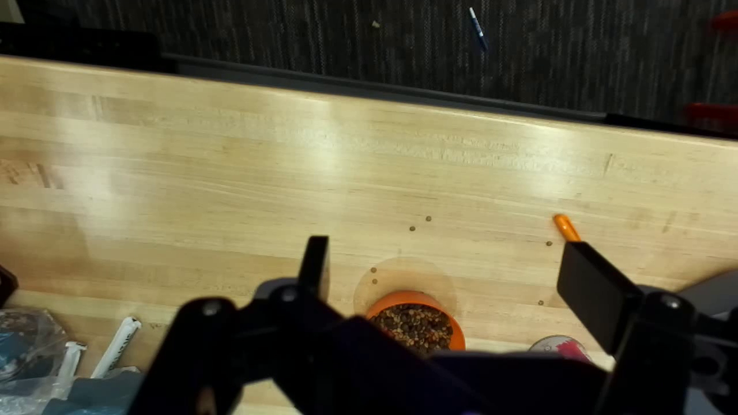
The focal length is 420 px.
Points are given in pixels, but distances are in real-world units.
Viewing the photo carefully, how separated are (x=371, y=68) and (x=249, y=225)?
991 millimetres

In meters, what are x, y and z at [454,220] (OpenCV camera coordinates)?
(0.095, 0.014, 0.472)

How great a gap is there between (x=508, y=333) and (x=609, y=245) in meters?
0.154

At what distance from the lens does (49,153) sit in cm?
46.1

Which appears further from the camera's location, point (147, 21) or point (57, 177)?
point (147, 21)

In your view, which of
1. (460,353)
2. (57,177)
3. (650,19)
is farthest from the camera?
(650,19)

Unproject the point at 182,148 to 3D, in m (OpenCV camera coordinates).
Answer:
(-0.202, -0.064, 0.457)

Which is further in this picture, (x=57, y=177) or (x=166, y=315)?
(x=166, y=315)

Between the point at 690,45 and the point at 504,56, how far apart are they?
1.894 ft

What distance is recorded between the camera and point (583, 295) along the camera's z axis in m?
0.144

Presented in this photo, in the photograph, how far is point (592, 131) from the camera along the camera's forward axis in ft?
1.426

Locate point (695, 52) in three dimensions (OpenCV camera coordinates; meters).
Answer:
(1.018, -0.485, 1.324)

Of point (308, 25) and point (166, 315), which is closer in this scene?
point (166, 315)

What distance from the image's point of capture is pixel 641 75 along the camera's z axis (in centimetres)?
134.5

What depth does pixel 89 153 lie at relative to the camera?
46.0 centimetres

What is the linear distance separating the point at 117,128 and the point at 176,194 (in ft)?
0.296

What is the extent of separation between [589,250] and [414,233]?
0.334 m

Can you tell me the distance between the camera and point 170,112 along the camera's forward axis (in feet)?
1.461

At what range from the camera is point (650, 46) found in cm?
131.9

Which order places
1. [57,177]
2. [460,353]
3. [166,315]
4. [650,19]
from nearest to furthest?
[460,353] → [57,177] → [166,315] → [650,19]

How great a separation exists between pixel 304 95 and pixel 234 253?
19.9cm

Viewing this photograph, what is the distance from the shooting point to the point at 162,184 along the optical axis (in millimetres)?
469

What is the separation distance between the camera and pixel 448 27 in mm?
1300
